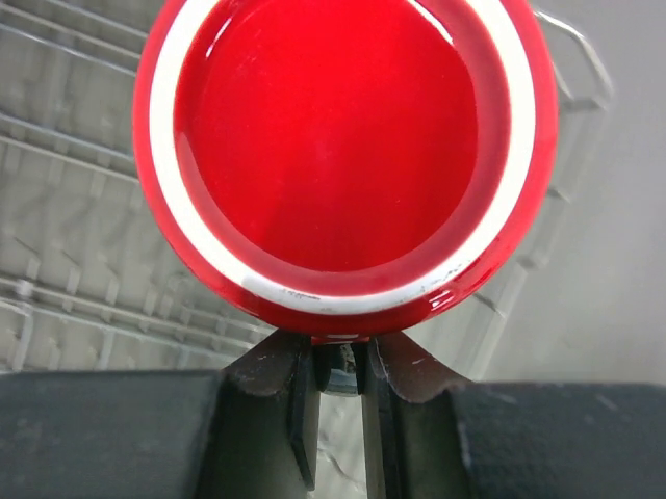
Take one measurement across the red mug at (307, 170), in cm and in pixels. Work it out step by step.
Actual size ≈ 9.5 cm
Opposite edges: (138, 170), (551, 170)
Size in pixels = 551 - 138 = 413 px
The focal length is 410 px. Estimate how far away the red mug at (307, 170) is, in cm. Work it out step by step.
Depth = focal length · actual size / size in pixels = 410 · 9.5 / 413 = 9.4 cm
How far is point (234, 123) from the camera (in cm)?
9.8
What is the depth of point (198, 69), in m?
0.093
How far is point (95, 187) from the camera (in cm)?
29.8
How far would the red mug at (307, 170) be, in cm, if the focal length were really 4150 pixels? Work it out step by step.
Depth = focal length · actual size / size in pixels = 4150 · 9.5 / 413 = 95.5 cm
